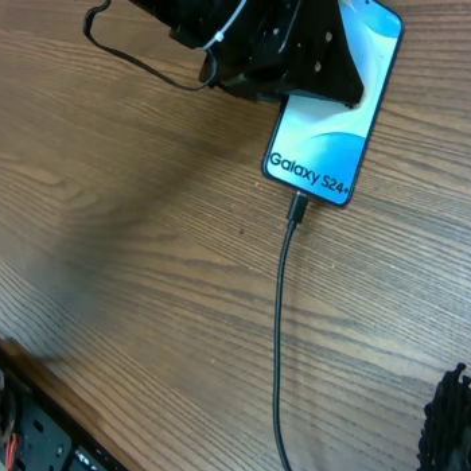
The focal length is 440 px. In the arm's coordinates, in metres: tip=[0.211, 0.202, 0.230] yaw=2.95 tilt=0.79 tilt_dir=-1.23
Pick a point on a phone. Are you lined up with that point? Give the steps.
Phone: pixel (319, 143)
Spot straight below the gripper: (379, 363)
Error right in the image ≈ -0.030 m
Error up in the image ≈ 0.164 m
Image right, in the arm's axes = (cos(yaw), sin(yaw)) = (cos(2.95), sin(2.95)) = (-0.982, 0.190)
Image up, in the arm's axes = (-sin(yaw), cos(yaw)) = (-0.190, -0.982)
Move = error right · image right + error up · image up = -0.030 · (-0.982, 0.190) + 0.164 · (-0.190, -0.982) = (-0.002, -0.167) m
New position = tip + move = (0.211, 0.202) + (-0.002, -0.167) = (0.209, 0.035) m
Length of the move = √((-0.002)² + (-0.167)²) = 0.167 m
Lined up (within 0.02 m)? 0.167 ≥ 0.02, so no
